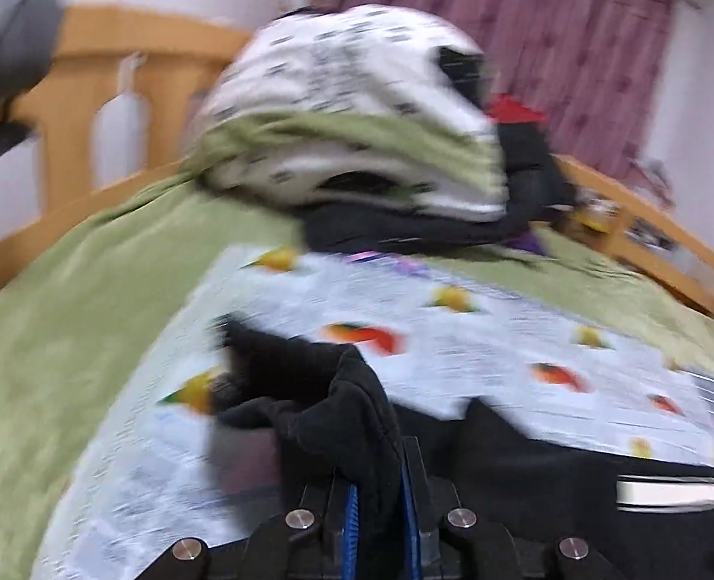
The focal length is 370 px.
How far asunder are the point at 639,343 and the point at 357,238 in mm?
556

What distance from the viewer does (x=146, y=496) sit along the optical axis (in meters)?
0.187

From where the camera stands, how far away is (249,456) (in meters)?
0.237

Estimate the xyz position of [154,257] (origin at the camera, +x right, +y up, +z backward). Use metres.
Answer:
(-0.279, 0.055, -0.453)

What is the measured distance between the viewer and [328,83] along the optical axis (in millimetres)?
568

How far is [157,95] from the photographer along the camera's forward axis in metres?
0.566

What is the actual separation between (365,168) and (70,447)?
547 millimetres

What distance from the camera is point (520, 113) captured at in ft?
6.103

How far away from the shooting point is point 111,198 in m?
0.537

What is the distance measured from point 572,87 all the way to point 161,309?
8.284ft

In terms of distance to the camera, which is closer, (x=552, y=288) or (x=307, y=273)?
(x=307, y=273)

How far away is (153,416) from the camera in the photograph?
246mm

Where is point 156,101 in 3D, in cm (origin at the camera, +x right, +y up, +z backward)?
(-38.8, 38.5, -57.4)

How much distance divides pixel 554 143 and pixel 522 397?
2.274 meters

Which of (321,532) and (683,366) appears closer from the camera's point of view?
(321,532)

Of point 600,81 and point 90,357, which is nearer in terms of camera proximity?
point 90,357

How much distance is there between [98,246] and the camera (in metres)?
0.441

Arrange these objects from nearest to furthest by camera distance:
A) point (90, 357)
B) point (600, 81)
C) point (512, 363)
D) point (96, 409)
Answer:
point (96, 409) < point (90, 357) < point (512, 363) < point (600, 81)

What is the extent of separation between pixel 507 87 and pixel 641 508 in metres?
2.327

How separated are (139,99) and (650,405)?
0.988 metres

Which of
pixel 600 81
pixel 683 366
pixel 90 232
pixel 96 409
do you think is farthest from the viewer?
pixel 600 81

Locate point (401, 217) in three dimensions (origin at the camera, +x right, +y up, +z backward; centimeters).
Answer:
(7.5, 12.5, -61.6)

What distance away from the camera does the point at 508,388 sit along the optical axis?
36.2cm
